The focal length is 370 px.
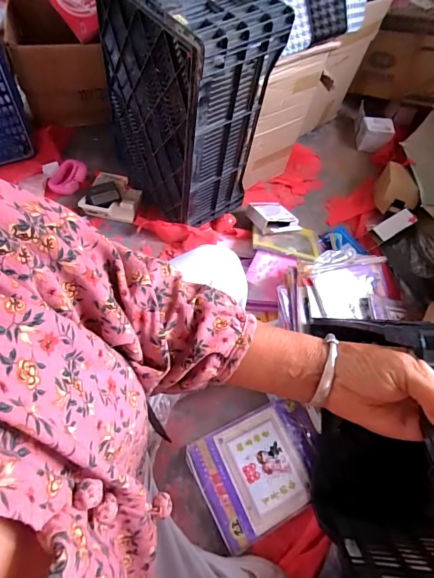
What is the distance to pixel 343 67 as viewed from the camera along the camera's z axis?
1.311m

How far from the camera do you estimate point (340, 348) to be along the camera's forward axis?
31.0cm

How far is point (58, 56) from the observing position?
3.350ft

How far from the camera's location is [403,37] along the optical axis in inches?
53.16

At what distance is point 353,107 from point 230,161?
0.925 metres

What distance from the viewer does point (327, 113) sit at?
1.459 metres

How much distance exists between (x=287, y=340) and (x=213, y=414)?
0.637 metres

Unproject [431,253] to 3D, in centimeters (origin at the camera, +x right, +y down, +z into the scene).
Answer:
(65.2, -11.6, 116.8)

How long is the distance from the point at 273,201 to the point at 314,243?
0.651 ft

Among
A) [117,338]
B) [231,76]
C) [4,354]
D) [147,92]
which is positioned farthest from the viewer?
[147,92]

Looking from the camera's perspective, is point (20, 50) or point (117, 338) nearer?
point (117, 338)

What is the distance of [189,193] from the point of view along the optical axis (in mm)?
948

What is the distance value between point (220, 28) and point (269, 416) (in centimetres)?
81.7

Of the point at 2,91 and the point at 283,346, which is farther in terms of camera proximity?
the point at 2,91

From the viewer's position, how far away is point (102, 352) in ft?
0.795

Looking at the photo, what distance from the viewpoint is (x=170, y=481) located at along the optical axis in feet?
2.661

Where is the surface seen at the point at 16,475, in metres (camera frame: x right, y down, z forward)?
(-0.087, 0.079, 0.159)

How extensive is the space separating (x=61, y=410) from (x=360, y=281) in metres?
0.859

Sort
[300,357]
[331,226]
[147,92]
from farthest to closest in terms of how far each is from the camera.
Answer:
[331,226]
[147,92]
[300,357]

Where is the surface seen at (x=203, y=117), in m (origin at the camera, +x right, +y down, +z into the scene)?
(-0.032, -0.371, 0.761)

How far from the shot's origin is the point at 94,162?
122.8cm

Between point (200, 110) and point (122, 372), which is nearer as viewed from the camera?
point (122, 372)

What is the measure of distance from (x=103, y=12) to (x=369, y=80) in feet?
3.817
